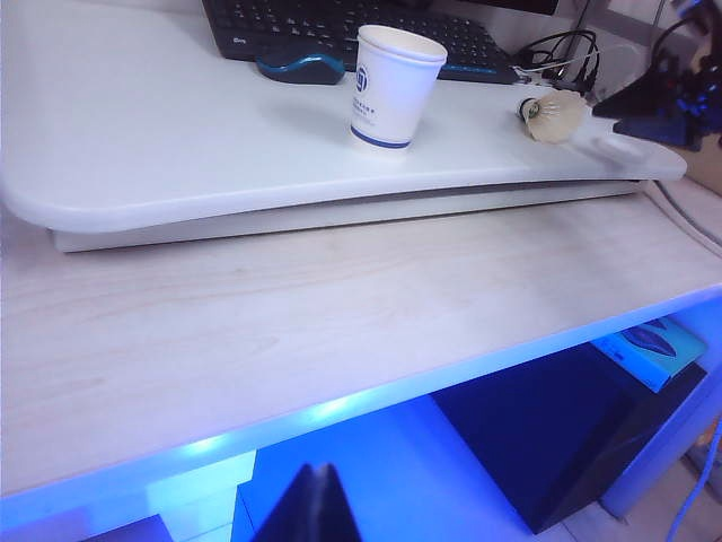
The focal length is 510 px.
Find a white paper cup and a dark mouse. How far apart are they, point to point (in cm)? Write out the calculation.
White paper cup: pixel (399, 62), depth ~ 38.9 cm
Dark mouse: pixel (299, 62), depth ~ 53.9 cm
Offset in the image plane ~ 11.5 cm
Depth offset = 53.9 - 38.9 = 15.0 cm
Total distance = sqrt(offset in the image plane**2 + depth offset**2) = sqrt(11.5**2 + 15.0**2) = 18.9 cm
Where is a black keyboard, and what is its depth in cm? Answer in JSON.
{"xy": [249, 28], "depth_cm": 56.8}
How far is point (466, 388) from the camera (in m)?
1.194
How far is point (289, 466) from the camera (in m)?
1.040
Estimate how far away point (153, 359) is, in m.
0.292
